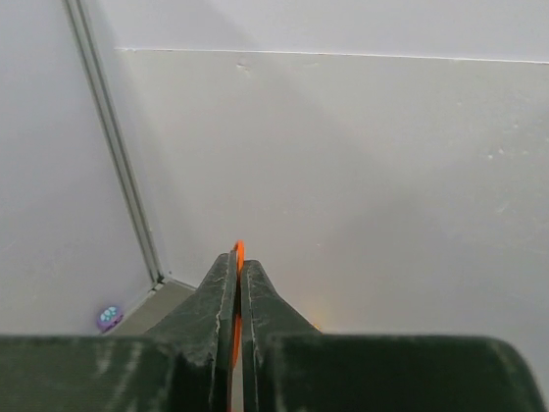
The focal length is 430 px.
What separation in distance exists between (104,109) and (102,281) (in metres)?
0.410

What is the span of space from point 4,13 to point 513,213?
34.17 inches

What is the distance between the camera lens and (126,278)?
3.520 ft

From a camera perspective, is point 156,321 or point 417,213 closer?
point 417,213

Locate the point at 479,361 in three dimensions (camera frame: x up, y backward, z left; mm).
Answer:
(-12, -34, -16)

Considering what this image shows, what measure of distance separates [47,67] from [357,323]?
0.776 metres

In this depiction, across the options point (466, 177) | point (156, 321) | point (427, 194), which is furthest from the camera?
point (156, 321)

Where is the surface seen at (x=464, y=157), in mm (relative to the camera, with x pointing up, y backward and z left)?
(66, -597, -258)

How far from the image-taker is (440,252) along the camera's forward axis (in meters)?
0.688

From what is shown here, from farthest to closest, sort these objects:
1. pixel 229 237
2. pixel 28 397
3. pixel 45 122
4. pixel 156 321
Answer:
1. pixel 156 321
2. pixel 229 237
3. pixel 45 122
4. pixel 28 397

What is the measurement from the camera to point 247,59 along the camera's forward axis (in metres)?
0.690

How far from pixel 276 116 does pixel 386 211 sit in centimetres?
23.9

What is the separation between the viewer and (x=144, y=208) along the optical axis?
3.427 ft

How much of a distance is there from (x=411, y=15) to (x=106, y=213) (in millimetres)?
755

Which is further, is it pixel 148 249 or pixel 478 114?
pixel 148 249

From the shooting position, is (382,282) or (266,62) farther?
(382,282)

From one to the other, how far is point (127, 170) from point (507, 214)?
0.773 m

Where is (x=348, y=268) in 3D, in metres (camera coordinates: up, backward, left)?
(-0.117, -0.802, -0.137)

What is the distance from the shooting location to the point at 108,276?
1019 millimetres

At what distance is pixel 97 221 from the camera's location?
956 mm

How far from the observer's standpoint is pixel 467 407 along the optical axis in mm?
32

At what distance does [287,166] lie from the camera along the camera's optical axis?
2.482ft

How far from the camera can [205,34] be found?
0.708 metres
